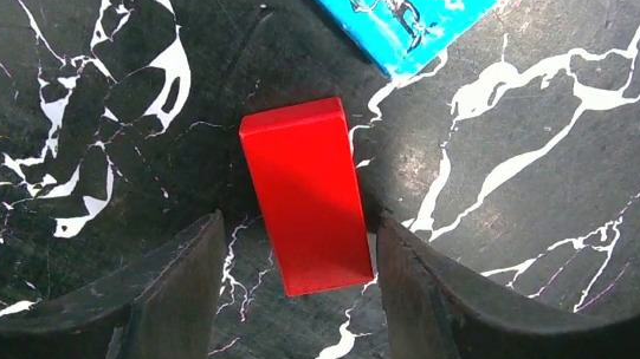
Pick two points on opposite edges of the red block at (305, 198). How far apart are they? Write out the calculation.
Physical size ≈ 2.8 cm
Edges: (262, 207), (358, 188)
Size in the image = √((358 − 262)² + (207 − 188)²) = 98 px
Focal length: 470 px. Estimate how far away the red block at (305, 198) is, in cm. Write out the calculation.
Depth = focal length × physical size / size in the image = 470 × 2.8 / 98 = 13.4 cm
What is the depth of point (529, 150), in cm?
14.1
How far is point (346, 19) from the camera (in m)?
0.10
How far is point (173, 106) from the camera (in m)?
0.13
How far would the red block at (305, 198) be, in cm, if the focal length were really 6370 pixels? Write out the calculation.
Depth = focal length × physical size / size in the image = 6370 × 2.8 / 98 = 182.0 cm
